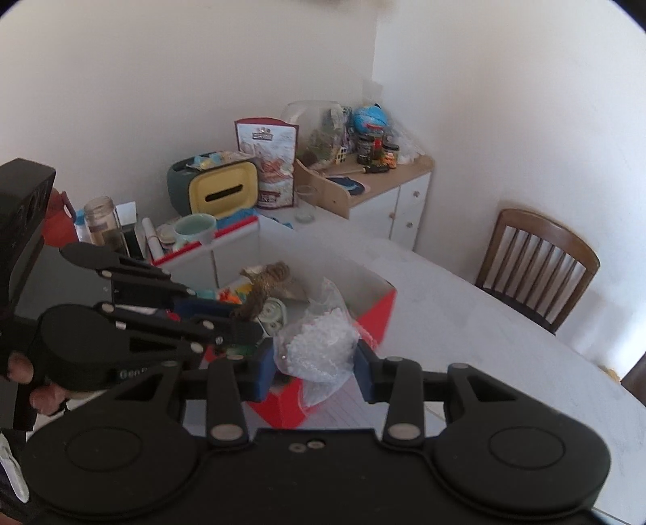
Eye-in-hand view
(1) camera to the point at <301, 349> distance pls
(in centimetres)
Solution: 13.7cm.
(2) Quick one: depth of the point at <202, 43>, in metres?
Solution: 0.545m.
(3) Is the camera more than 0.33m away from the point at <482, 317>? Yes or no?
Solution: Yes.
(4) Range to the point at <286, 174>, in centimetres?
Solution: 70.2cm.
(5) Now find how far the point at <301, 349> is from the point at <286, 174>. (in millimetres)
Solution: 635mm.
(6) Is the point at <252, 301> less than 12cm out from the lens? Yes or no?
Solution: No.
